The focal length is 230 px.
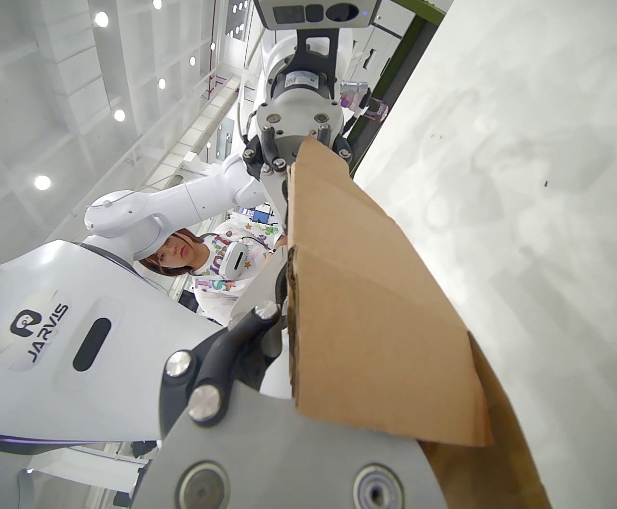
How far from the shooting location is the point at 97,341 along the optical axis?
28.4 cm

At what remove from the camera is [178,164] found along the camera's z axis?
16.182ft

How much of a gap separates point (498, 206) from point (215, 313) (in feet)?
2.86

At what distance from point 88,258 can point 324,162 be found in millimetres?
410

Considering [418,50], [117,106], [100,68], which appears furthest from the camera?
[117,106]

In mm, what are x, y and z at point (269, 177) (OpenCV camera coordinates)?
(-26, -47, 168)

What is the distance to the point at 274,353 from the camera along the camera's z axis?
80 millimetres

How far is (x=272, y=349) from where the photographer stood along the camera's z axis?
79 mm

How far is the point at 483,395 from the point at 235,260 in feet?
2.75

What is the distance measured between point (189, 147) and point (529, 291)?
6.15 meters

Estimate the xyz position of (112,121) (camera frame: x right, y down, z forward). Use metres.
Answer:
(-3.508, -2.167, 3.913)

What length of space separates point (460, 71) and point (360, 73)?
118.8 cm

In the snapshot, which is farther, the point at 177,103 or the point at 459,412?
the point at 177,103

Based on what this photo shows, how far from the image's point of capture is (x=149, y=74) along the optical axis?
407.8 cm

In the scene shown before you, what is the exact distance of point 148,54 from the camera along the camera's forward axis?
3889 mm

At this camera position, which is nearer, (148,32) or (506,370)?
(506,370)

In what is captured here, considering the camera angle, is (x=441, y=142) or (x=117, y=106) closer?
(x=441, y=142)

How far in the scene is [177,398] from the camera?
0.06 m

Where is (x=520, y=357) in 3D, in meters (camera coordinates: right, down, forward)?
(0.170, 0.092, 0.165)

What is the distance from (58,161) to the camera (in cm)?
331.9

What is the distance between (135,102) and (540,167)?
18.713ft

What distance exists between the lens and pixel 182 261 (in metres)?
0.81

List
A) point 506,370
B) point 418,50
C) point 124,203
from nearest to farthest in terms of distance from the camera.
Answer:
1. point 506,370
2. point 124,203
3. point 418,50
